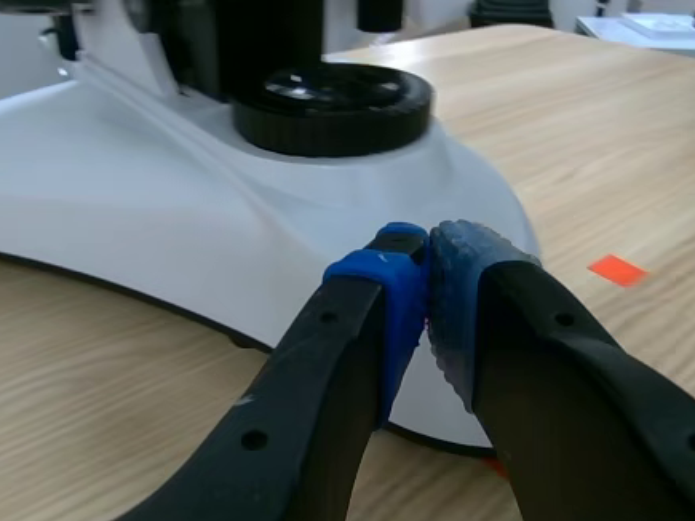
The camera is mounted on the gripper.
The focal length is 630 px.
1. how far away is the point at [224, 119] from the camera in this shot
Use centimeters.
21.0 cm
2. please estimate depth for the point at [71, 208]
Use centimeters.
22.4 cm
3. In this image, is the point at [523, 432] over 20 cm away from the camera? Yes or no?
no
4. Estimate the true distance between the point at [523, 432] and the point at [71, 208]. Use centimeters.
18.4 cm
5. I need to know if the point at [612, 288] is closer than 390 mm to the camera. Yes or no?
yes
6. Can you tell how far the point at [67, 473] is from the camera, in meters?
0.177 m
